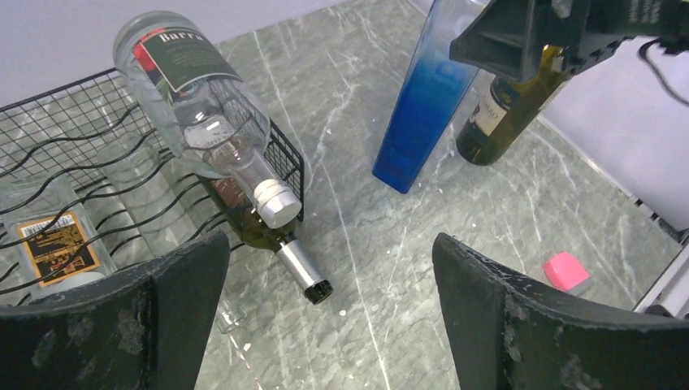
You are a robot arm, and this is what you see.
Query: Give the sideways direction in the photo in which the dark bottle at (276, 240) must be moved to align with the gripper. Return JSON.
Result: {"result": "right"}
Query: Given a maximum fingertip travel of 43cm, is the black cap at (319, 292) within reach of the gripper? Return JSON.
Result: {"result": true}
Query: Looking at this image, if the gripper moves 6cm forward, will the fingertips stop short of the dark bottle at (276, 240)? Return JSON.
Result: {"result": true}
